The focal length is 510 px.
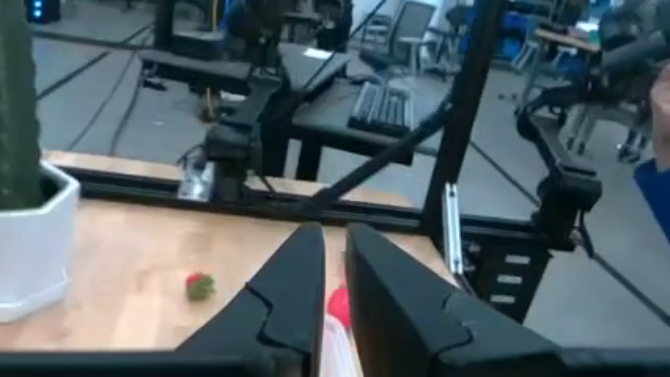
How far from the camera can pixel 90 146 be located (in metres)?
2.71

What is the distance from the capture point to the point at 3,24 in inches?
16.63

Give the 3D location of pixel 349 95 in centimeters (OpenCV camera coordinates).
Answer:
(3.9, -26.1, 141.4)

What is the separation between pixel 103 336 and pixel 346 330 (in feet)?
0.87

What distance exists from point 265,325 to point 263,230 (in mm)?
741

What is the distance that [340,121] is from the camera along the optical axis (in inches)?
46.11

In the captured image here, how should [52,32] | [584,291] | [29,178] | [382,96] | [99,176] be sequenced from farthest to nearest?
[52,32] > [584,291] > [382,96] > [99,176] > [29,178]

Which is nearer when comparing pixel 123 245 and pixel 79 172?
pixel 123 245

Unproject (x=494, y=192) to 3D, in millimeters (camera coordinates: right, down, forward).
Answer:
(971, 20, 3222)

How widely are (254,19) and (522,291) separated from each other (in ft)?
2.22

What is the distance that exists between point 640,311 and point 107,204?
2409 millimetres

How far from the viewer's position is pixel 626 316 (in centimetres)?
233.7

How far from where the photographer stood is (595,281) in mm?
2558

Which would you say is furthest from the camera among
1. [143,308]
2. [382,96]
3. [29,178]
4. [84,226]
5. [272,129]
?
[382,96]

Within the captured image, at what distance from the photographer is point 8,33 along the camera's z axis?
0.43 metres

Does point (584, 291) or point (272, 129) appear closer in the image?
point (272, 129)

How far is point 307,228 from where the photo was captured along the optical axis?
10.3 centimetres

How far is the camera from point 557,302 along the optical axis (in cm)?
232.1

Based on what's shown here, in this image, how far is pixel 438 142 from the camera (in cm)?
89.1

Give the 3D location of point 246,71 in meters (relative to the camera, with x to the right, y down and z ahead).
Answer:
(-0.184, -0.241, 1.025)

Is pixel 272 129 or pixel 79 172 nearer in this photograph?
pixel 79 172

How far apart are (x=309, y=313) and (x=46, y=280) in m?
0.56

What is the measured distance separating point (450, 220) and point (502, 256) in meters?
0.16
